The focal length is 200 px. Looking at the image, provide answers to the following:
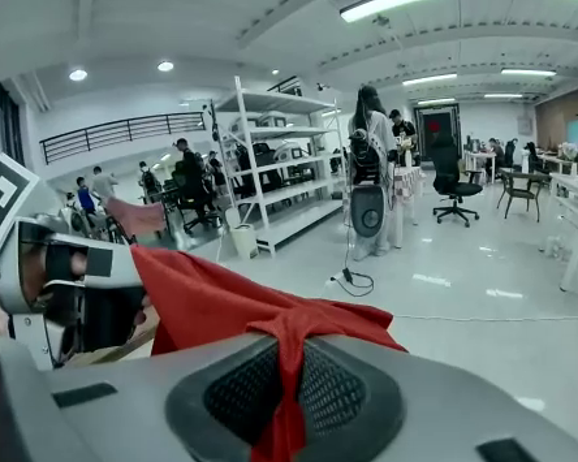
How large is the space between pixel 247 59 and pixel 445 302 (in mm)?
3611

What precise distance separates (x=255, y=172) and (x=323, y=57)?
2.85m

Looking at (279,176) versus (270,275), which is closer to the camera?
(270,275)

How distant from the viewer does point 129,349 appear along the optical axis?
108.1 centimetres

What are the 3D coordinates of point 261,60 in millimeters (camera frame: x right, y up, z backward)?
(-436, 2564, -2421)

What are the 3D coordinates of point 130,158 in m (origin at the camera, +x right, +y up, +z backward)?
(-5.366, 2.507, -5.468)

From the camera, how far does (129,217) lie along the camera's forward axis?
207.7 cm

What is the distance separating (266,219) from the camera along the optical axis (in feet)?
6.73

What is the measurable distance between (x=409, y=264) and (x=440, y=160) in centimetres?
162.8

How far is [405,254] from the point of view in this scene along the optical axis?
66.41 inches

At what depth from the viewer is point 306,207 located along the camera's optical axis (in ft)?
10.40

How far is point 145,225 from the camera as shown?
2.25 meters

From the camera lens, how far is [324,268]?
1.75m

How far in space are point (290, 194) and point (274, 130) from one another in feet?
2.46

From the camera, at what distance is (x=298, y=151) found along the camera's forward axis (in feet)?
8.13

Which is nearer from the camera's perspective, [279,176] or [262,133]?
[262,133]

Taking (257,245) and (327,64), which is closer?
(257,245)

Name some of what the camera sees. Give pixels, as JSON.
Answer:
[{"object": "cloth", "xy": [283, 401]}]
